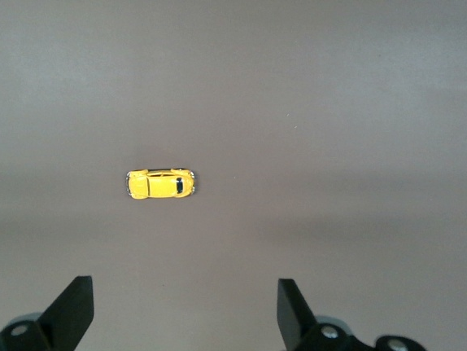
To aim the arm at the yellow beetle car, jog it 3.8 cm left and 0.3 cm up.
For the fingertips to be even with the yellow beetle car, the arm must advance 33.5 cm.
